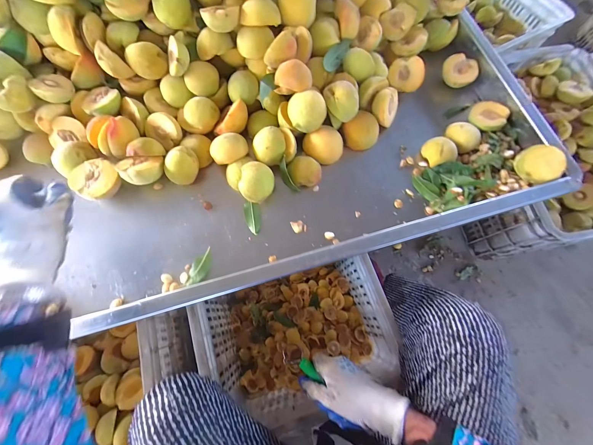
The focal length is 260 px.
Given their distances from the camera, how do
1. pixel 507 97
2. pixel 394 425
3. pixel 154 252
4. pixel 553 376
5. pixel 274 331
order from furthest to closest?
1. pixel 553 376
2. pixel 274 331
3. pixel 507 97
4. pixel 154 252
5. pixel 394 425

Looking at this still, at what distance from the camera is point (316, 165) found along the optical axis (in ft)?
1.39

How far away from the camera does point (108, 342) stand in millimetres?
594

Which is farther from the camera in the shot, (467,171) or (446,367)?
(467,171)

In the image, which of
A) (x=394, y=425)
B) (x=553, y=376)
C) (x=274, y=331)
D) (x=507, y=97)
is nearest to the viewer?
(x=394, y=425)

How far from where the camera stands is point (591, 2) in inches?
47.02

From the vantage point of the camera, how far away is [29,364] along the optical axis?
20.9cm

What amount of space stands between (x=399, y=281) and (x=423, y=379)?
251 millimetres

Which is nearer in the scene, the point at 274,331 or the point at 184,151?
the point at 184,151

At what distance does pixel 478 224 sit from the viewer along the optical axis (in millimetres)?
786

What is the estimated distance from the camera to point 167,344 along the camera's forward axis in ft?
1.85

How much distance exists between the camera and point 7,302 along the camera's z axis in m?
0.22

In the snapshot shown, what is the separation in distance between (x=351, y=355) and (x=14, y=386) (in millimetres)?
557

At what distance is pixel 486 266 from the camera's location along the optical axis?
2.695ft

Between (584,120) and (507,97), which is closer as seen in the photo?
(507,97)

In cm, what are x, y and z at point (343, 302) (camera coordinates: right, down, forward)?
(11.8, 20.0, 64.8)

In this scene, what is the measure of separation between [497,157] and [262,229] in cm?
39.7

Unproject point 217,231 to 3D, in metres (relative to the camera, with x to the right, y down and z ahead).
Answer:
(-0.124, 0.015, 0.406)

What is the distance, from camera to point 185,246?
1.307ft

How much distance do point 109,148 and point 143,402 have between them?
0.36 m

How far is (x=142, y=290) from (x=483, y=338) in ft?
1.50

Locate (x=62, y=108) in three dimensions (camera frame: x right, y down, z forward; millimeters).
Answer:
(-381, -186, 421)

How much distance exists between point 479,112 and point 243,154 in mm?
420
